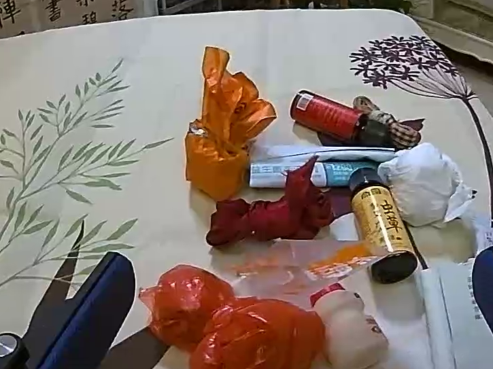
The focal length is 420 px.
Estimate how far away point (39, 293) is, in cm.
18.3
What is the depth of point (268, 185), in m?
0.245
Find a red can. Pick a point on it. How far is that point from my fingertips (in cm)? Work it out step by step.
Where the fingertips would meet: pixel (300, 249), depth ≈ 13.1 cm
Red can: pixel (309, 109), depth ≈ 29.2 cm
Forward = object depth - fingertip depth = 29.2 - 13.1 = 16.1 cm
Right of the fingertips ≈ 0.6 cm
Down from the fingertips ≈ -5.7 cm
Straight-line distance = sqrt(forward^2 + right^2 + down^2) = sqrt(16.1^2 + 0.6^2 + (-5.7)^2) = 17.1 cm
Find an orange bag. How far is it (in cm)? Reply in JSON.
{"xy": [234, 111], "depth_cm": 25.1}
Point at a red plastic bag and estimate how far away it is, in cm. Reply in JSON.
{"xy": [260, 344], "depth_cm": 13.7}
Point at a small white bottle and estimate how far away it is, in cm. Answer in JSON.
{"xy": [355, 338], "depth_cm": 15.7}
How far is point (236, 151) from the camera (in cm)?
24.5
